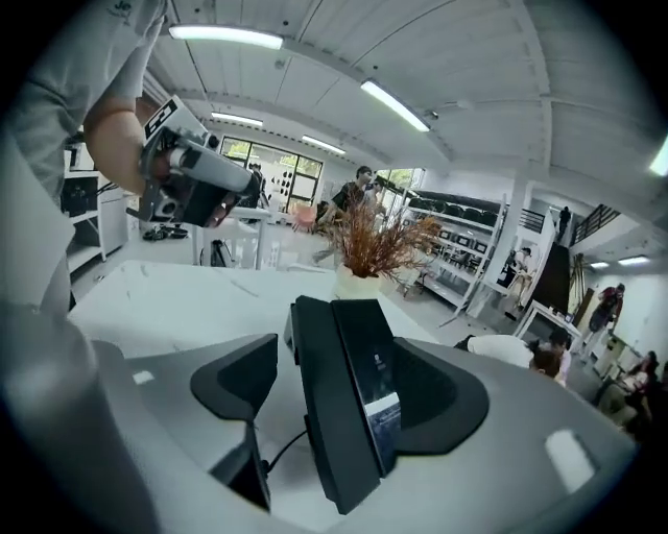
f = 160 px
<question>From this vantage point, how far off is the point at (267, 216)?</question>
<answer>54.3 in</answer>
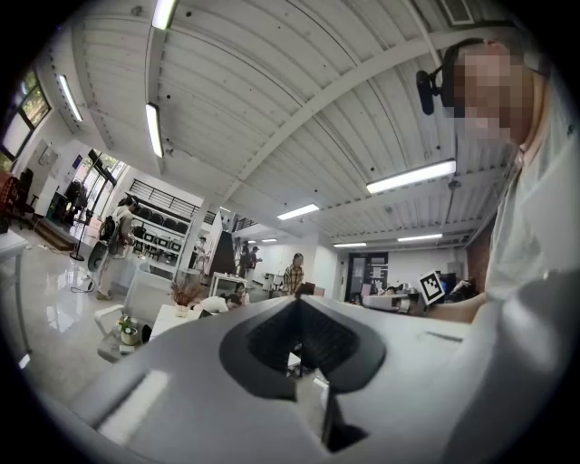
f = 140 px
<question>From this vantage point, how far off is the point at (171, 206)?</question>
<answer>250.9 in</answer>
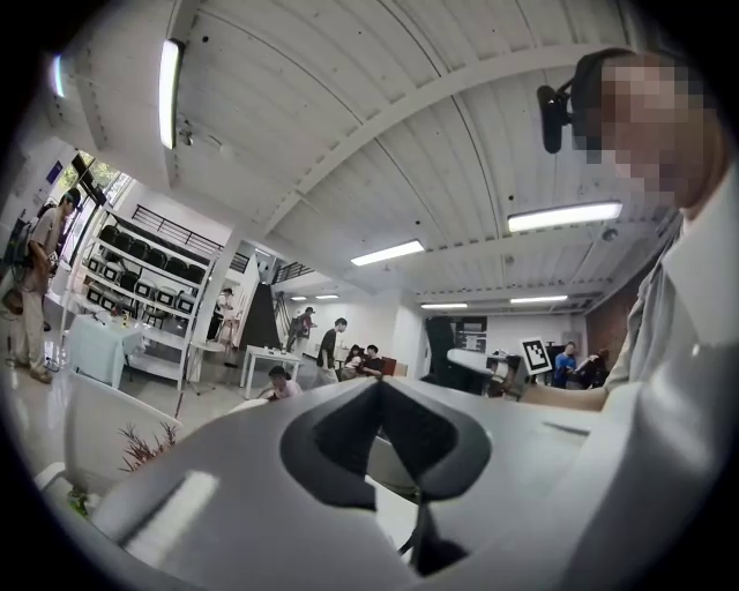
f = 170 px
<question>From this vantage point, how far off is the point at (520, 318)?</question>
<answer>167.1 in</answer>
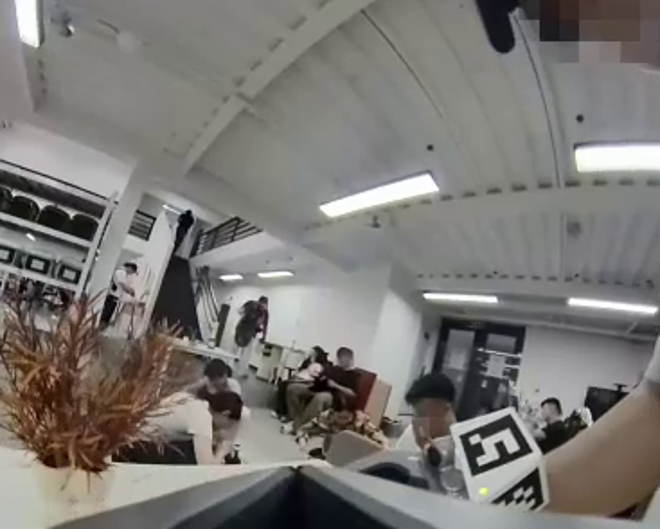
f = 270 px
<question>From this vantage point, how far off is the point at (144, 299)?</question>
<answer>172.3 in</answer>
